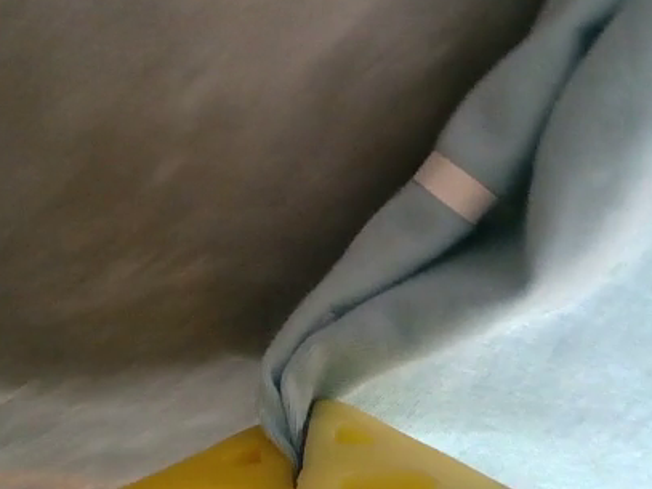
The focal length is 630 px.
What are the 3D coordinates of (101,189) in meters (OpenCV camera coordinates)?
(-0.027, -0.007, 0.073)

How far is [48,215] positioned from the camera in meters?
0.072

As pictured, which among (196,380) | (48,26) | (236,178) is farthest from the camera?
(196,380)

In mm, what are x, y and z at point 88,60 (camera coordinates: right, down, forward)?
(-25, -19, 63)

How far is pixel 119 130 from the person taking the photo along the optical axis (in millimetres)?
70

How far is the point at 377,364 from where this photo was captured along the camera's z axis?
0.094 m

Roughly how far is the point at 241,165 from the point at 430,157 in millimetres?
29

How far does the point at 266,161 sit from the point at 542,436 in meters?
0.112

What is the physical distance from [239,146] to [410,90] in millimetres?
25

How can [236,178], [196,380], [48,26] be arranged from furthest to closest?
[196,380]
[236,178]
[48,26]

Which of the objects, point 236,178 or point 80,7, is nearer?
point 80,7

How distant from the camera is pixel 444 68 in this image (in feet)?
0.280

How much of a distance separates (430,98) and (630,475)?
15.2cm

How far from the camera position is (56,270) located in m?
0.078

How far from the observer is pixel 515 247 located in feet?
0.317

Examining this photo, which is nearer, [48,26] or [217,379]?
[48,26]

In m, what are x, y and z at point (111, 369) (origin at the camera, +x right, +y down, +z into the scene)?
(-0.032, 0.019, 0.093)

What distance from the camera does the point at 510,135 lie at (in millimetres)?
91

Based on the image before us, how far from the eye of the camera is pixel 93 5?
0.060 meters

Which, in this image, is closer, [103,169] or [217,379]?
[103,169]

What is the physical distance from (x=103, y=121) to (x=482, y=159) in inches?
2.10

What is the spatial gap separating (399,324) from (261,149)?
33mm

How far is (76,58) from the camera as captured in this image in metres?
0.062
